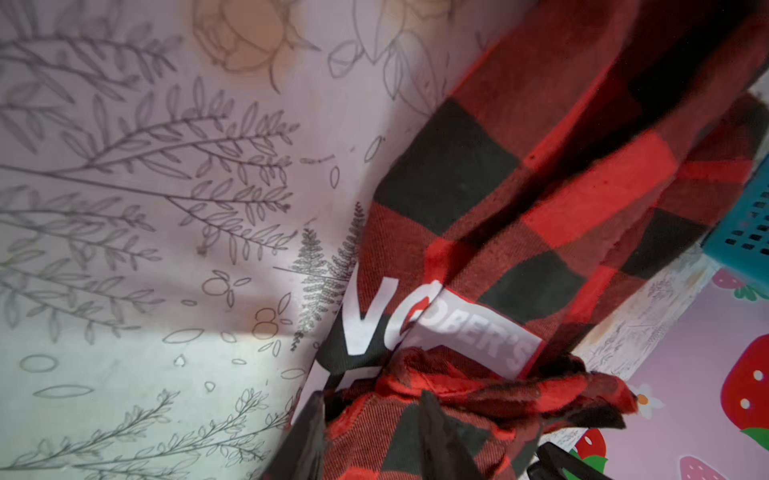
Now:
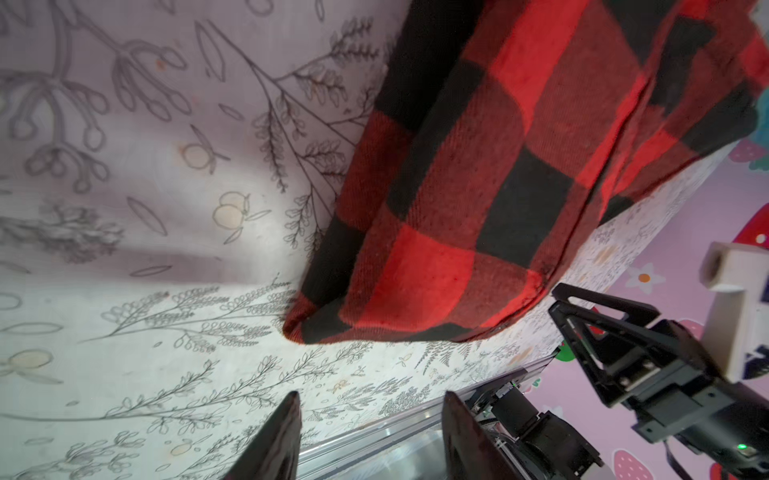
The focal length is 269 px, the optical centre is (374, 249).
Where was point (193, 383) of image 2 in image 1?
out of view
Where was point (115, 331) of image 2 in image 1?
out of view
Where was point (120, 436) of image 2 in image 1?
out of view
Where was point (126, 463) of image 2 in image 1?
out of view
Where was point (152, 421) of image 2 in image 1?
out of view
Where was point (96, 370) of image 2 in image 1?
out of view
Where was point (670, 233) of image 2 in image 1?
[663, 355]
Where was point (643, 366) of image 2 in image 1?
out of view
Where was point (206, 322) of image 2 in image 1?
out of view
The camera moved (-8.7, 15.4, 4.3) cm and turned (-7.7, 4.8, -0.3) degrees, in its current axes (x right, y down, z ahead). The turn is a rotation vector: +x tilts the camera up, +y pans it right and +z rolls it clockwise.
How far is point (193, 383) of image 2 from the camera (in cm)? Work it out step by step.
Match in image 1: out of view, so can't triangulate
Estimated depth ≈ 12.3 cm
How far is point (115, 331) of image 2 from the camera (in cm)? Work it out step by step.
Match in image 1: out of view, so can't triangulate
Estimated depth ≈ 9.3 cm
